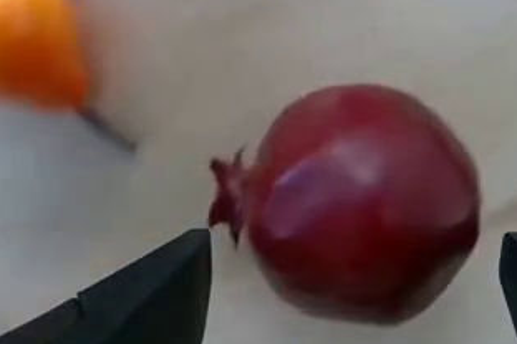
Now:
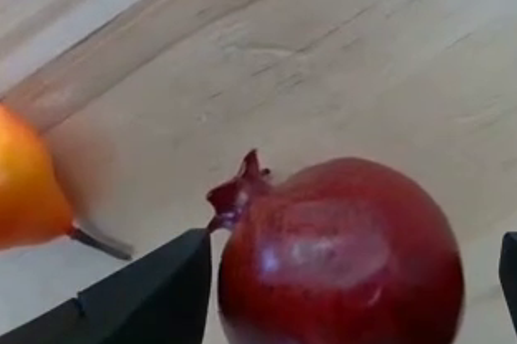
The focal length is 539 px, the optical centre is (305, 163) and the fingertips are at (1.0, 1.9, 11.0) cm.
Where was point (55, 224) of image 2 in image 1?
[67, 88]
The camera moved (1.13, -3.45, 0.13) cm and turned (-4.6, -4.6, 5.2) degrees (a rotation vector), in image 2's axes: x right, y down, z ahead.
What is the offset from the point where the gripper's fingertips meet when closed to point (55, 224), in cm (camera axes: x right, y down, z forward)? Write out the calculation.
Match in image 1: (67, 88)
Lens distortion: small
With the camera's turn undone = (67, 88) rotated by (4.6, 4.6, -5.2) degrees = (107, 66)
Shift in y = 66 − 224 = -158 px
Pixels from centre = 66 − 163 = -97 px
Depth = (focal length × move down − pixels from centre × move ahead) ÷ shift = (539 × (-3.45) − (-97) × 0.13) ÷ (-158) = (-1859.55 − (-12.61)) ÷ (-158) = -1846.94 ÷ (-158) = 11.7 cm
Right of the camera = (x − centre x) × depth ÷ focal length = (55 − 305) × 11.7 ÷ 539 = -5.4 cm
Down from the camera = (y − centre y) × depth ÷ focal length = (224 − 163) × 11.7 ÷ 539 = 1.3 cm
From the fingertips = (right, down, depth) − fingertips = (-5.4, 1.3, 11.7) − (1.0, 1.9, 11.0) = (-6.4, -0.6, 0.7) cm
Between the fingers? no
